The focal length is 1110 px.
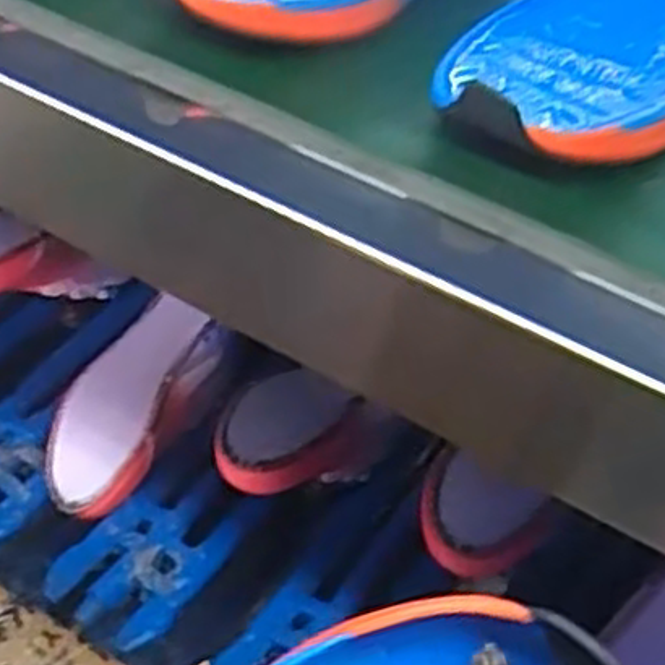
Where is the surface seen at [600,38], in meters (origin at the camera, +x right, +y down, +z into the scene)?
(0.117, -0.128, 0.495)

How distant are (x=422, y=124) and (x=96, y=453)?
430 mm

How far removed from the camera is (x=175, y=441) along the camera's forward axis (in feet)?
2.791

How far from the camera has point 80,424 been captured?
83.3cm

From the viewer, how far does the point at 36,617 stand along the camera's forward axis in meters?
0.702

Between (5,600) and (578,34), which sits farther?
(5,600)

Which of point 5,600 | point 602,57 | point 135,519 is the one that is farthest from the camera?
point 135,519

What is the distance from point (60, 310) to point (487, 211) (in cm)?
59.0

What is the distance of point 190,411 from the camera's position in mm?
846

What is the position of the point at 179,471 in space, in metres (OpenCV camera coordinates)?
(-0.116, 0.105, 0.835)

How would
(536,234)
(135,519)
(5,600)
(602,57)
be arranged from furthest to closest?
(135,519)
(5,600)
(602,57)
(536,234)

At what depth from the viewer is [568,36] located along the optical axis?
493mm

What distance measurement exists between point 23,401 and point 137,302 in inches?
4.72

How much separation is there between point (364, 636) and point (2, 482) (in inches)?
23.93

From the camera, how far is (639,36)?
49.9 centimetres

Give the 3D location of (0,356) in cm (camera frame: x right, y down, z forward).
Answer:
(-27.8, 2.0, 92.3)

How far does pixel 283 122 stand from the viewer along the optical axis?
18.50 inches

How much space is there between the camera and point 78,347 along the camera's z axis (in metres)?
0.897

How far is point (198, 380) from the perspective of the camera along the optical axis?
84.4cm

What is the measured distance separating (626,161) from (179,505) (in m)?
0.461

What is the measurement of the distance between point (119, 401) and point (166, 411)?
37 millimetres

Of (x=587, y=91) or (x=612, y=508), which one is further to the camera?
(x=612, y=508)

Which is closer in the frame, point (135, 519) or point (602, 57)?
point (602, 57)
